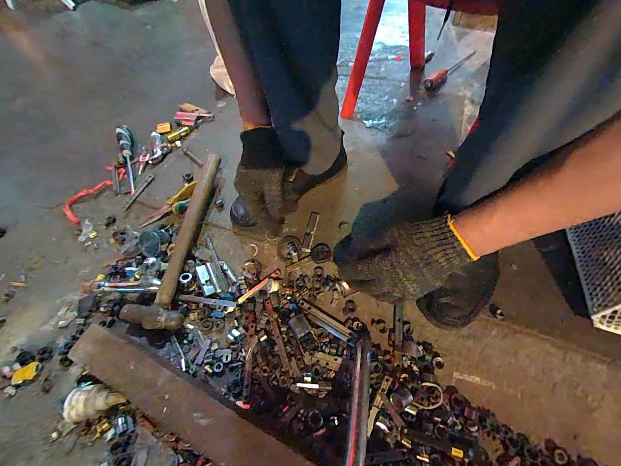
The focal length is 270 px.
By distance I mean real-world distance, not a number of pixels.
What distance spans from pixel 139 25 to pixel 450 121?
144.0cm

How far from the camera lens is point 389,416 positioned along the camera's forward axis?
337mm

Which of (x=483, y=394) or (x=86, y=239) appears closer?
(x=483, y=394)

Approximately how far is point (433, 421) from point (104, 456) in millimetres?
418

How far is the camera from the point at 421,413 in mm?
344

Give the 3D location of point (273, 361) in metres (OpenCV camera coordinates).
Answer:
(-0.053, 0.186, 0.385)

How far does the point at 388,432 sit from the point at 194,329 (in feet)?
1.021

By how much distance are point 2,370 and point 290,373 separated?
0.427 metres

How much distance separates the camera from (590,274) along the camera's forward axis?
0.369 metres

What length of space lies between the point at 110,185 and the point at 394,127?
645 millimetres

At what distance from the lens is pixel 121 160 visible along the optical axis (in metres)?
0.614

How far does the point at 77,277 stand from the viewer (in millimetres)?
483

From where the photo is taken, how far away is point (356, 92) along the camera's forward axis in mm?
603

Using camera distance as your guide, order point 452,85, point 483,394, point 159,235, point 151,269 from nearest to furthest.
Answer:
point 483,394 < point 151,269 < point 159,235 < point 452,85

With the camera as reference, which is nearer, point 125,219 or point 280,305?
point 280,305

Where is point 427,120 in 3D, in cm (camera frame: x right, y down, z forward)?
(27.9, -26.9, 63.7)

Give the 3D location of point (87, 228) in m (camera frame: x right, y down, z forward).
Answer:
(-0.443, -0.009, 0.527)

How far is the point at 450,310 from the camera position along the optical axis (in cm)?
35.1

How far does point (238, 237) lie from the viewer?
480 mm

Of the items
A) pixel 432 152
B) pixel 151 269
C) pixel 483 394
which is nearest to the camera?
pixel 483 394

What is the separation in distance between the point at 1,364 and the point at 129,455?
269mm

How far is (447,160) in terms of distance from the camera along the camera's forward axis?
554 millimetres

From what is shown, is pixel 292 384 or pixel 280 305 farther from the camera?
pixel 280 305
